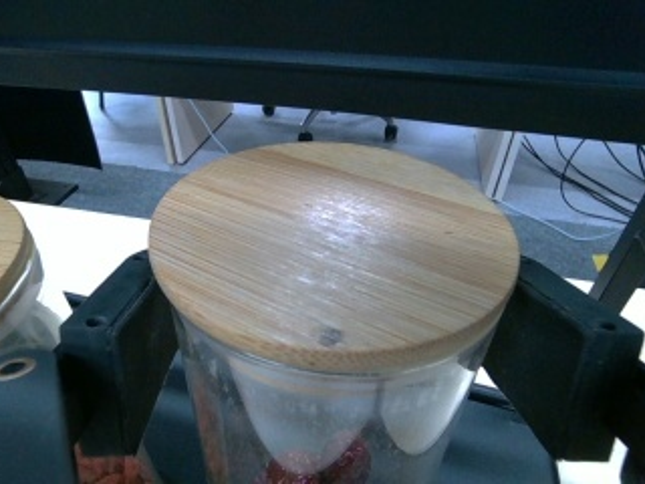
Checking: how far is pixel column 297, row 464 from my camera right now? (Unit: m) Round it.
It's 0.07 meters away.
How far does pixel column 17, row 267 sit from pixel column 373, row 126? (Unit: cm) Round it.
Approximately 205 centimeters.
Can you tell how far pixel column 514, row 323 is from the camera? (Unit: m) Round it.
Estimated at 0.09 meters.
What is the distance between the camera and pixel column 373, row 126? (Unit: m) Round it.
Depth: 2.04 meters.
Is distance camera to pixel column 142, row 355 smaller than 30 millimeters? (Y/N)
N
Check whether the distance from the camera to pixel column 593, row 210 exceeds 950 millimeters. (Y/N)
Y
